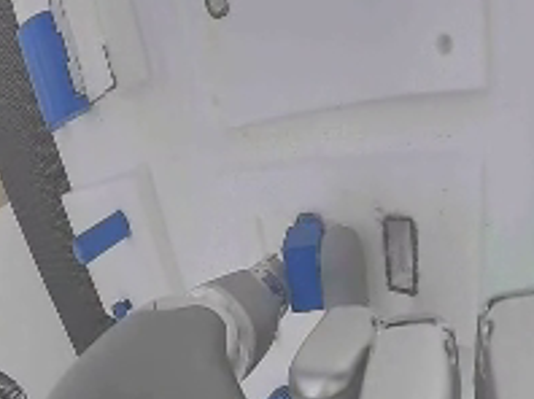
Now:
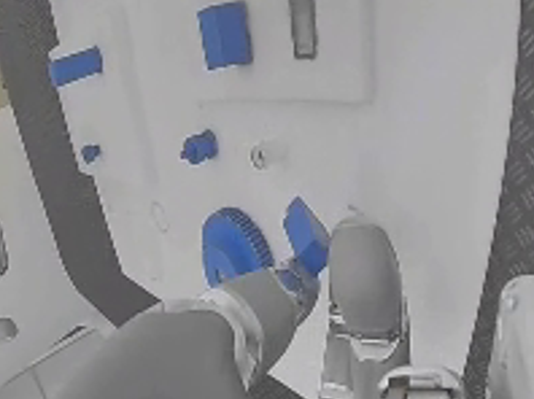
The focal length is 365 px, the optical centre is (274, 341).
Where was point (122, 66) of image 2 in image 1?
[155, 234]
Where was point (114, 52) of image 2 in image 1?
[143, 219]
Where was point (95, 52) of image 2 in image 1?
[120, 217]
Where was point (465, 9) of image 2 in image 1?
out of view
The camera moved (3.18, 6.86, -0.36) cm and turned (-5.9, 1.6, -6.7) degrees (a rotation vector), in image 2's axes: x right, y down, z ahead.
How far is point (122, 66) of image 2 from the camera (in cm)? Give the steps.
Match in image 1: (155, 234)
Lens distortion: too large to triangulate
Depth ≈ 20.5 cm
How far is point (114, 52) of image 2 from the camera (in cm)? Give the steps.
Match in image 1: (143, 219)
Lens distortion: too large to triangulate
Depth ≈ 20.1 cm
